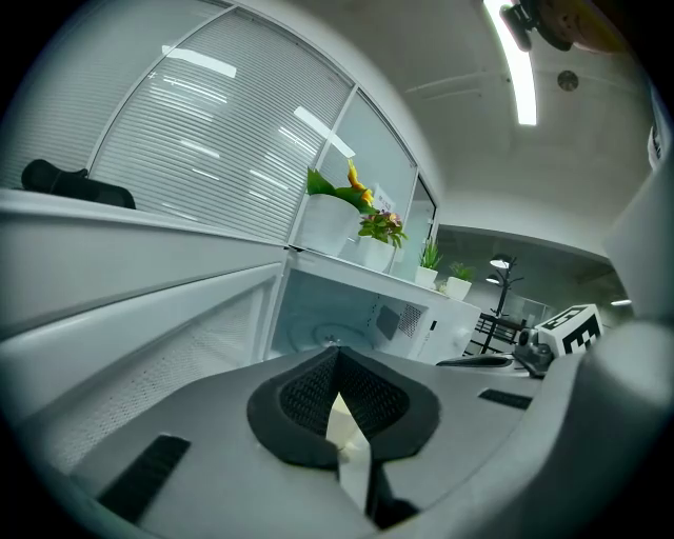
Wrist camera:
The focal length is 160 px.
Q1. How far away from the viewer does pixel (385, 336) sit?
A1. It's about 0.41 m away.

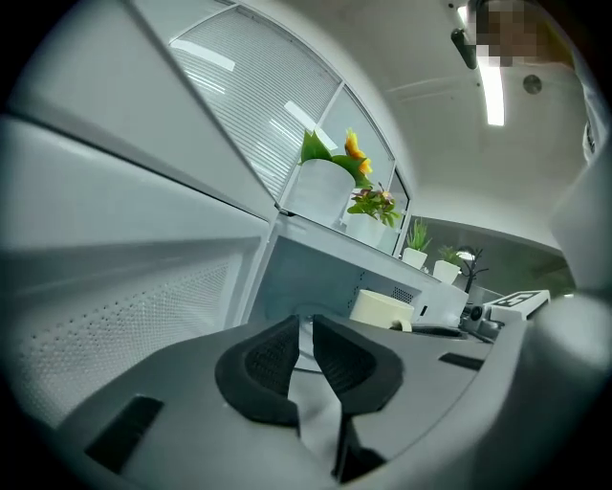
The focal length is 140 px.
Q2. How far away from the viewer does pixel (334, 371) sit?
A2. It's about 0.07 m away.

